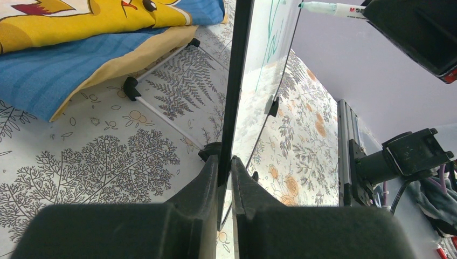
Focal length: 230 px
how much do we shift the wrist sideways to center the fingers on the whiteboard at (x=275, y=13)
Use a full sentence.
Centering the tool tip on the whiteboard at (x=275, y=13) calls for a sideways translation of 2.8 centimeters to the right.

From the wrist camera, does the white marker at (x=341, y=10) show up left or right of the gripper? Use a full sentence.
Measured against the claw, the white marker at (x=341, y=10) lies right.

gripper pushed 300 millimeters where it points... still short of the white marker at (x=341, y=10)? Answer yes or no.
No.

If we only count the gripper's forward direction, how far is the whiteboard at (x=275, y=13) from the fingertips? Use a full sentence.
For the fingertips to be even with the whiteboard at (x=275, y=13), the arm must advance 5.5 centimeters.

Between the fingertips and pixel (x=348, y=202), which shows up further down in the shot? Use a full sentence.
In the shot, pixel (x=348, y=202) appears further down.

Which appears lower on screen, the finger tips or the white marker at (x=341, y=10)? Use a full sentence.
In the picture, the finger tips appear lower than the white marker at (x=341, y=10).

